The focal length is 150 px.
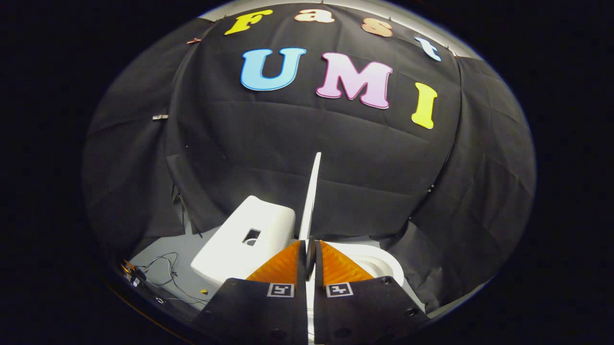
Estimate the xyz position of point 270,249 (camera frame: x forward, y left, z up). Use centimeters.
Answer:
(36.3, 11.2, -23.3)

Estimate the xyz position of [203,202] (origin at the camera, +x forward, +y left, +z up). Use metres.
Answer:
(1.121, 0.969, -0.283)

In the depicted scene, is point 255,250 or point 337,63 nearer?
point 255,250

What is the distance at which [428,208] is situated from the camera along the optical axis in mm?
905

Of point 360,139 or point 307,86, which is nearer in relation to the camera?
point 307,86

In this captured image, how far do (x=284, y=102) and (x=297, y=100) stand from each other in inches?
2.80

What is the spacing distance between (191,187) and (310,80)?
126.1cm

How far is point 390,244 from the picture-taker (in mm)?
1229

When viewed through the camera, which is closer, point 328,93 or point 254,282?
point 254,282

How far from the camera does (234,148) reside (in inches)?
34.43

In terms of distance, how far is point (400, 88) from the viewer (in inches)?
24.80

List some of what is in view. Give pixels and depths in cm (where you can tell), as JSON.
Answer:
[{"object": "lid", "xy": [310, 196]}, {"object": "booth wall", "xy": [307, 144], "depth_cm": 83.9}, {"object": "pale grey floor", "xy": [167, 248]}]

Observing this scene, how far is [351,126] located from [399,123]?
293 millimetres

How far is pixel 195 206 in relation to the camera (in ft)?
3.51

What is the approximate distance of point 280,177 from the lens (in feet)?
3.13

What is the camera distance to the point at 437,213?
80.2 cm

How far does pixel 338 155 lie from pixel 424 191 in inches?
29.67

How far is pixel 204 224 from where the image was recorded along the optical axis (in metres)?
1.17
